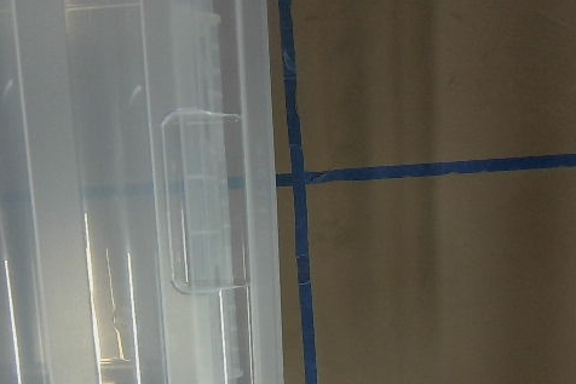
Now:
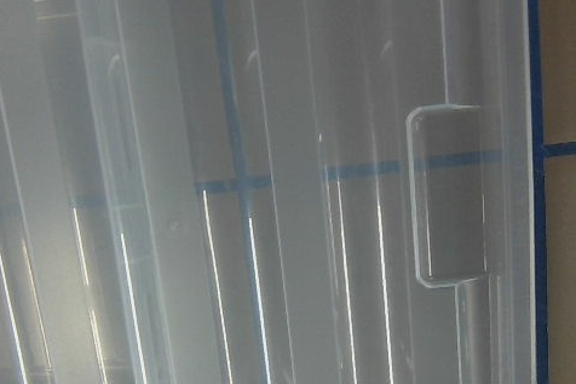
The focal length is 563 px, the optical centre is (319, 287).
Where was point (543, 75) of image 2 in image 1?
out of view
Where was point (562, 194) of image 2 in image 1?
out of view
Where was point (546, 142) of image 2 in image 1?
out of view
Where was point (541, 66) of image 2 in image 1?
out of view
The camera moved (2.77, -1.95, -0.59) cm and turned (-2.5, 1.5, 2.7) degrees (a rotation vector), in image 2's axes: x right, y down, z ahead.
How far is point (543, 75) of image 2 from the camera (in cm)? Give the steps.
In image 1: out of view, so can't triangulate
Estimated depth ≈ 44.0 cm
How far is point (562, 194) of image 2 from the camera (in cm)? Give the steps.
In image 1: out of view, so can't triangulate
Estimated depth ≈ 45.8 cm
